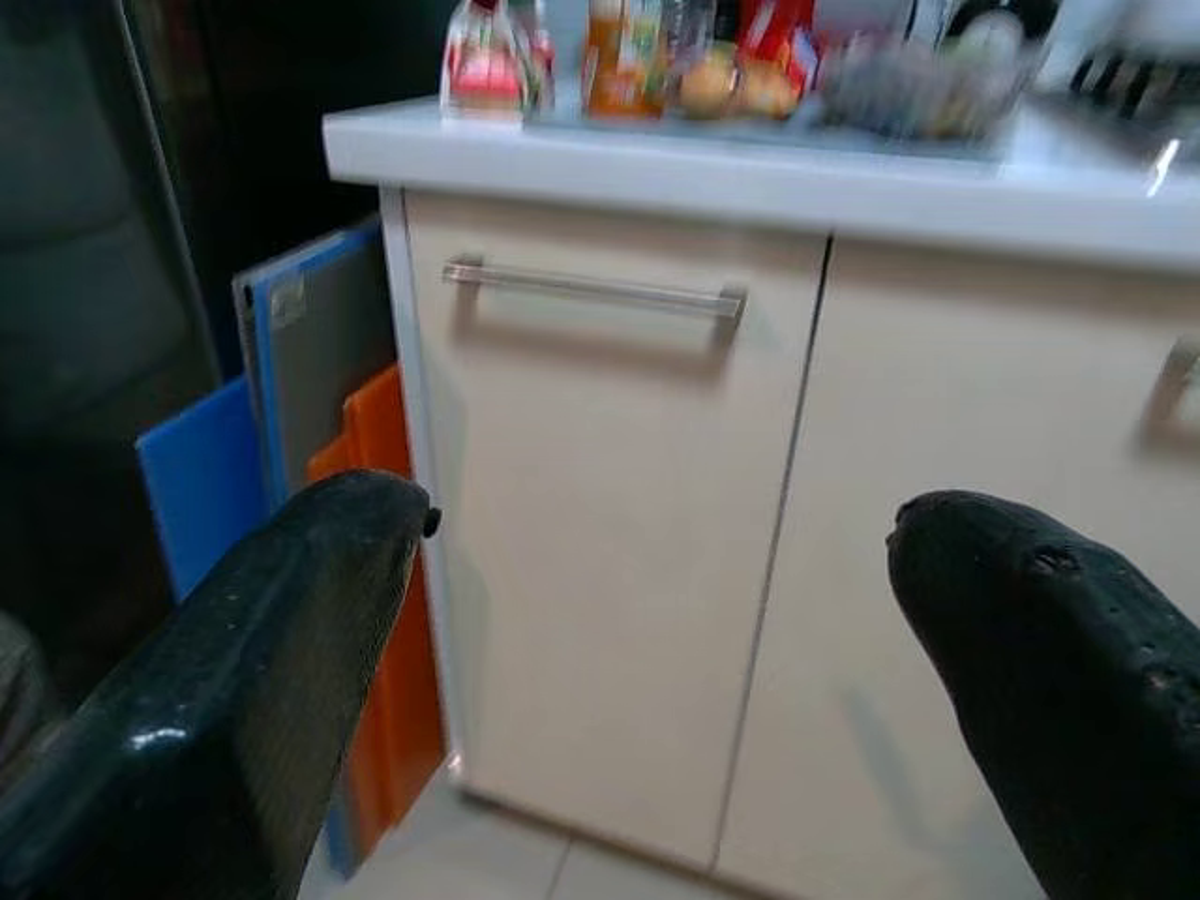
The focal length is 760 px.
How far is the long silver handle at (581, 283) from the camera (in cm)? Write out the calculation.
Real size ≈ 21.2 cm
Endpoints: (445, 267), (745, 304)
Size in the image = √((745 − 445)² + (304 − 267)²) = 302 px
Distance = focal length × real size ÷ size in the image = 760 × 21.2 ÷ 302 = 53.4 cm
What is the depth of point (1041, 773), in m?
0.07
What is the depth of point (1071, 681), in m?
0.07
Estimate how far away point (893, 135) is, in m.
0.45
